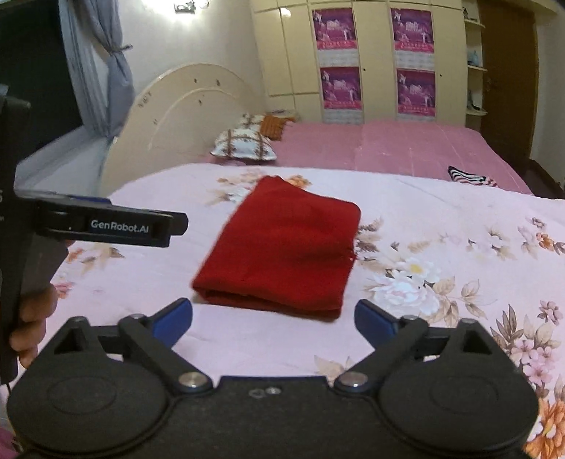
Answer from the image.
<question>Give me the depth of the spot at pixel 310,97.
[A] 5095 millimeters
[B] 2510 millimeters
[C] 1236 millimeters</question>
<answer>[B]</answer>
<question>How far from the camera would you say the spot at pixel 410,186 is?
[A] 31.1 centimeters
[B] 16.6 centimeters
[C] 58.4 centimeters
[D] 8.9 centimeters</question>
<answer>[C]</answer>
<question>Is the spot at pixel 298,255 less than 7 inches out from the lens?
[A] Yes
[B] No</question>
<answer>[B]</answer>
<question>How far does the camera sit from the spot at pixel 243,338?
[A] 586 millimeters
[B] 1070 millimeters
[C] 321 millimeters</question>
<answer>[C]</answer>
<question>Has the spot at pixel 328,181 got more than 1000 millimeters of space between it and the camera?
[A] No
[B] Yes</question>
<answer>[A]</answer>
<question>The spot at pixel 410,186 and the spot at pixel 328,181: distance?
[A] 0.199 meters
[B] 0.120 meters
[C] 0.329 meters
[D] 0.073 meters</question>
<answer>[A]</answer>
